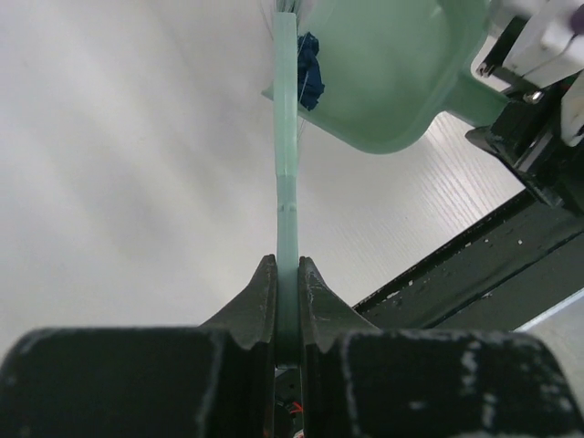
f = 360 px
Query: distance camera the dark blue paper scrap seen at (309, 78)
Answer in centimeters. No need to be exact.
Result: Roughly 28 cm.
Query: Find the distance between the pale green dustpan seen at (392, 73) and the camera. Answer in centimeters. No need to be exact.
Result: It's about 30 cm away.
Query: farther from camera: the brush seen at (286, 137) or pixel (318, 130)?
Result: Pixel (318, 130) lies farther out.
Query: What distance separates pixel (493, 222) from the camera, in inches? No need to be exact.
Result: Maybe 16 in.
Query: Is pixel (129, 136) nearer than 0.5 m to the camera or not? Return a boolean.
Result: true
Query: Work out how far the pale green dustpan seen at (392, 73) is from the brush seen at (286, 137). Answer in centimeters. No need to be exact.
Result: Around 19 cm, point to point.
